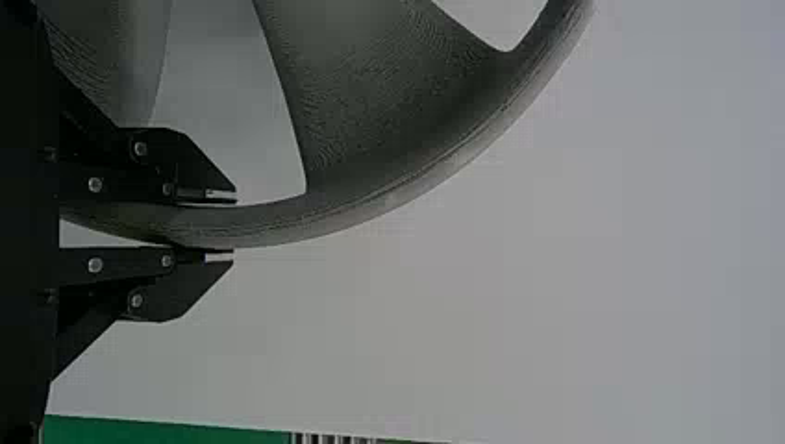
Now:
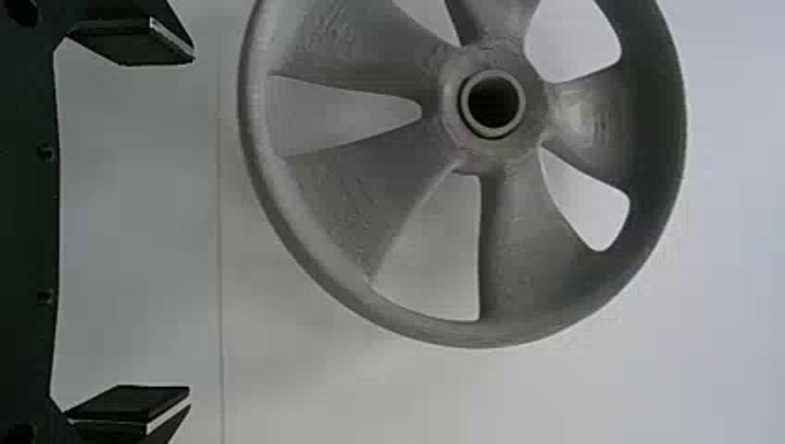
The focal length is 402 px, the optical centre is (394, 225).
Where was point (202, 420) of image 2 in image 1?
out of view
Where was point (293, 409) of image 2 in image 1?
hidden
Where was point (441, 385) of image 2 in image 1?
[274, 295]
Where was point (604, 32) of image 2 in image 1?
out of view
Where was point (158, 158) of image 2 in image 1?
out of view
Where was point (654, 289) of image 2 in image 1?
[586, 204]
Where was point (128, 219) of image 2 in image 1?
out of view
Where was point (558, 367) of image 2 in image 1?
[432, 292]
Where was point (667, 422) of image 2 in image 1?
[575, 384]
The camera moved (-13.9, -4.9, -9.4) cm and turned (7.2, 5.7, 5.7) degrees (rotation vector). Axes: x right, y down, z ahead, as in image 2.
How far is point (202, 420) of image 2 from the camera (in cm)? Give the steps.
In image 1: out of view, so can't triangulate
Depth ≈ 32.7 cm
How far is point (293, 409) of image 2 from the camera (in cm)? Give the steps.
In image 1: hidden, so can't triangulate
Depth ≈ 33.2 cm
